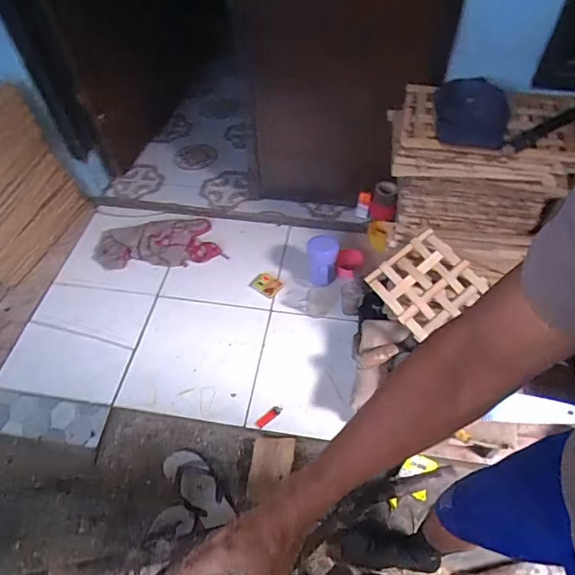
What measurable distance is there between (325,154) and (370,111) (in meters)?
0.22

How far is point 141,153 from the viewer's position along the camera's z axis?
1723 mm

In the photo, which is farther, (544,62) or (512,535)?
(544,62)

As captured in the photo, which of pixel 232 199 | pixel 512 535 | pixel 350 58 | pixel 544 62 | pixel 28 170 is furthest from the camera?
pixel 232 199

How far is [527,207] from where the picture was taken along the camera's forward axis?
45.24 inches

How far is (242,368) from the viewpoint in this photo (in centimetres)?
132.9

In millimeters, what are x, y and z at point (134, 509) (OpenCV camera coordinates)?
(-401, 582, 1163)

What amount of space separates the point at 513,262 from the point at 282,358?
692 mm

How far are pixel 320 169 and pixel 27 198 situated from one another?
39.80 inches

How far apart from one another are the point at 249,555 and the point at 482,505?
462 mm

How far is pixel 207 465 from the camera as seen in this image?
120.8 centimetres

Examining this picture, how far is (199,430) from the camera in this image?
4.088 feet

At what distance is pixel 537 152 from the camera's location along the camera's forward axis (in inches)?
40.09

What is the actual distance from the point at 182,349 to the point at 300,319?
381 millimetres

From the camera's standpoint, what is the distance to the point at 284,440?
4.014 feet

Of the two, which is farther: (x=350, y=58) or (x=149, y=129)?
(x=149, y=129)

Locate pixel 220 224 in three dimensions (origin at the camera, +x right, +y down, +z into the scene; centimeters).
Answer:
(-24.4, -22.9, 161.8)

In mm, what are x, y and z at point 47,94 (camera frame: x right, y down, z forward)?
(-729, -585, 1349)

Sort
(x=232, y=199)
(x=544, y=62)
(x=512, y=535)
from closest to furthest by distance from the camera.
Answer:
(x=512, y=535) < (x=544, y=62) < (x=232, y=199)

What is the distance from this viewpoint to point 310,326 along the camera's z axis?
1406mm

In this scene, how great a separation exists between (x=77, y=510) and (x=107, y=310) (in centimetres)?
58.3

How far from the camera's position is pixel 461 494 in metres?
0.76

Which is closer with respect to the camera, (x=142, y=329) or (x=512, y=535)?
(x=512, y=535)
